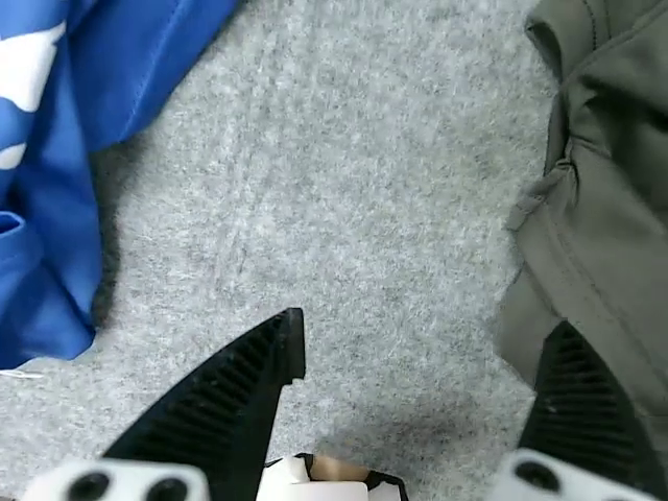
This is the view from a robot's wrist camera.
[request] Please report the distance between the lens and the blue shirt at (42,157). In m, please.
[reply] It's about 0.155 m away.
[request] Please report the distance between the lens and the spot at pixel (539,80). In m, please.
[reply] It's about 0.183 m away.
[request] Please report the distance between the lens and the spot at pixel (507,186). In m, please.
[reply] It's about 0.199 m away.
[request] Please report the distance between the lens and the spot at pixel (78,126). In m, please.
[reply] It's about 0.155 m away.
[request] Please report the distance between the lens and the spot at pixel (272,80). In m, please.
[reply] It's about 0.183 m away.
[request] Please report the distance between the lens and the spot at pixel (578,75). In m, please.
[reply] It's about 0.180 m away.
